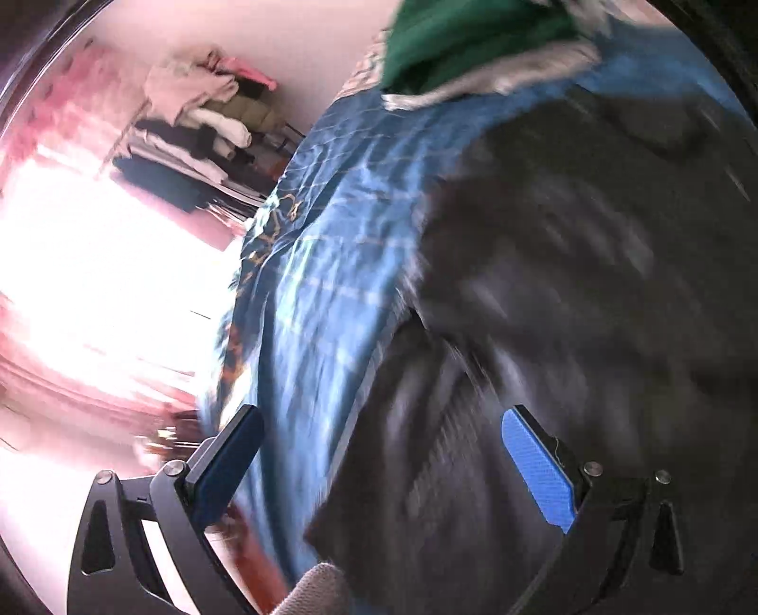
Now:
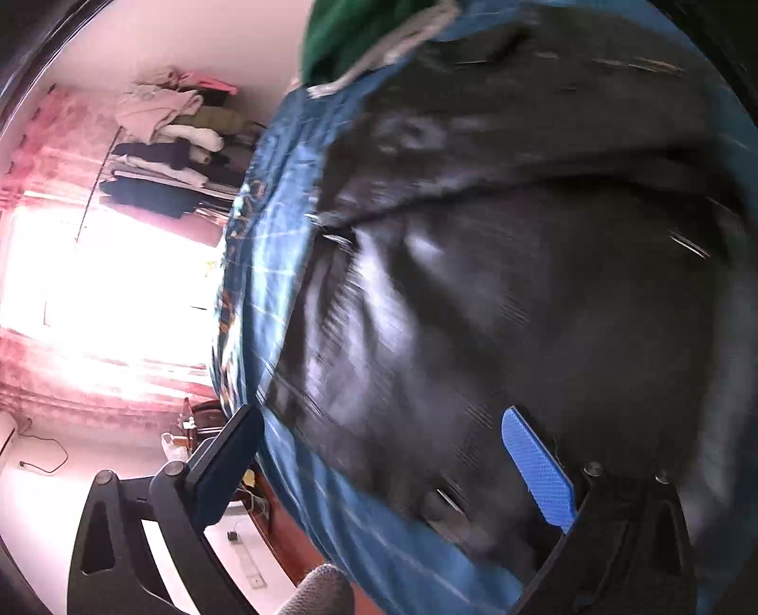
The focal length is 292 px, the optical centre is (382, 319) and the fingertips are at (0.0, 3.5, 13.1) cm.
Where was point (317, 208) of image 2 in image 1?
[415, 288]
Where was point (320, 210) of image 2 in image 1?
[420, 292]
